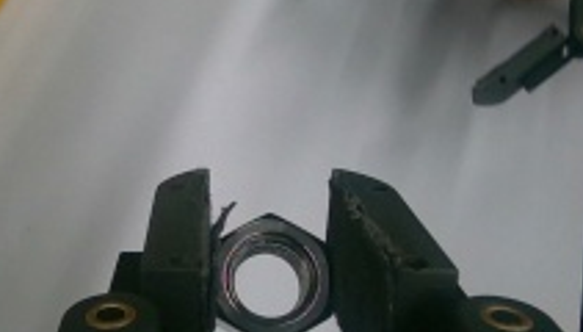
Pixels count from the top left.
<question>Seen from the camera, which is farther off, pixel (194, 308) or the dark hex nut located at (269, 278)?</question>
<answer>dark hex nut located at (269, 278)</answer>
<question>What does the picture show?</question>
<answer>A dark hex nut sits between two black gripper jaws above a plain pale surface.</answer>
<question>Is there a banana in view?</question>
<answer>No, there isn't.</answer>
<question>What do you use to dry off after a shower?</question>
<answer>A towel.</answer>
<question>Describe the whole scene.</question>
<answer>Two dark gripper jaws reach in from the bottom edge with a metal nut between them. Behind them is a smooth, pale grey surface with soft shadows. Another dark mechanical part pokes in at the upper right.</answer>
